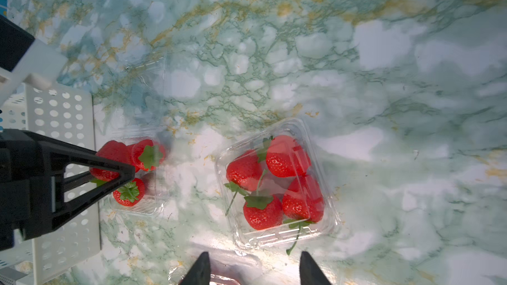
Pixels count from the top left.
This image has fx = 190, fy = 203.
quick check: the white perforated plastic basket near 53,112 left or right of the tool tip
To reach the white perforated plastic basket, the hand has to go left.
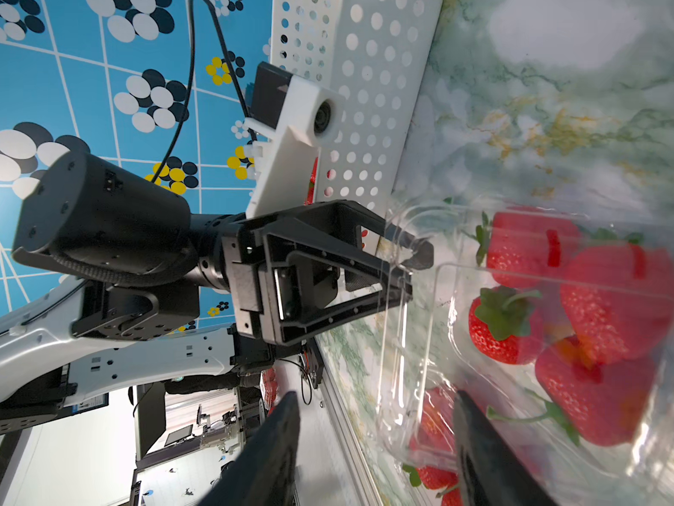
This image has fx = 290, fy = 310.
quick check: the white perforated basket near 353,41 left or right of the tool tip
To reach the white perforated basket near 353,41, the hand has to go left.
